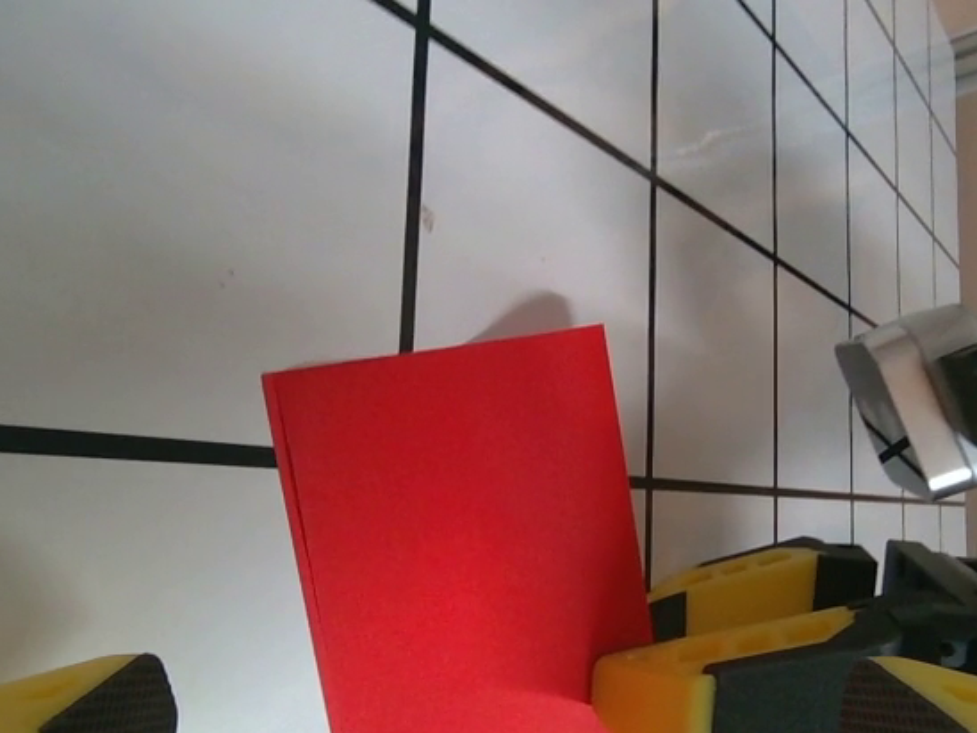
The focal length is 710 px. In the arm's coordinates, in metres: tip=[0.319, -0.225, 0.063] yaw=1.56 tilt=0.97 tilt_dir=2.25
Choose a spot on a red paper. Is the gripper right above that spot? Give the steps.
Red paper: pixel (457, 491)
Spot straight below the gripper: (286, 636)
Gap right in the picture ≈ 0.040 m
Gap up in the picture ≈ 0.026 m
Picture right, in the arm's axes = (cos(yaw), sin(yaw)) = (cos(1.56), sin(1.56)) = (0.011, 1.000)
Picture up, in the arm's axes = (-sin(yaw), cos(yaw)) = (-1.000, 0.011)
Move = gap right × picture right + gap up × picture up = 0.040 × (0.011, 1.000) + 0.026 × (-1.000, 0.011) = (-0.026, 0.040) m
Target = tip + move = (0.319, -0.225) + (-0.026, 0.040) = (0.293, -0.185) m
Length of the move = √((-0.026)² + 0.040²) = 0.048 m
Lined up (within 0.02 m)? 0.048 ≥ 0.02, so no
